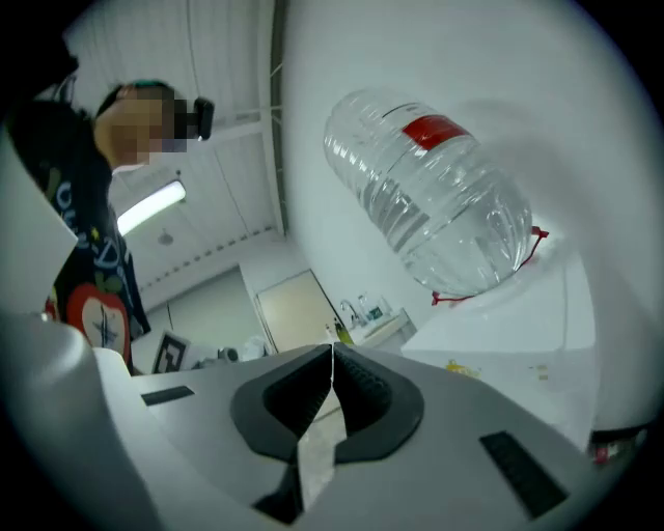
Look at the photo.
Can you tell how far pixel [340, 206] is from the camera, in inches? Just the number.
37.5
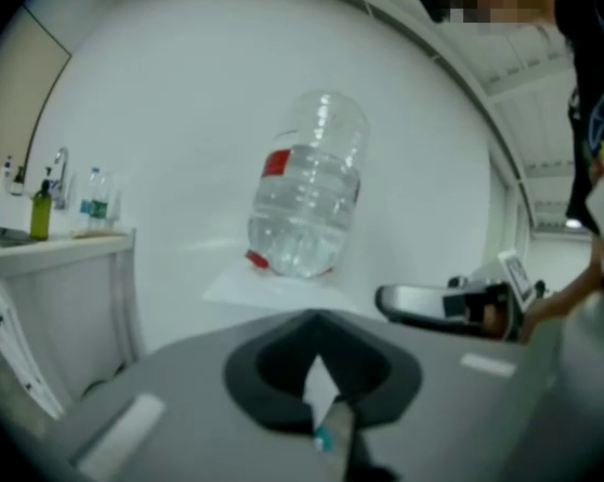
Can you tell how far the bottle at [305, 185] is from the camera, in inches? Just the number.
11.7
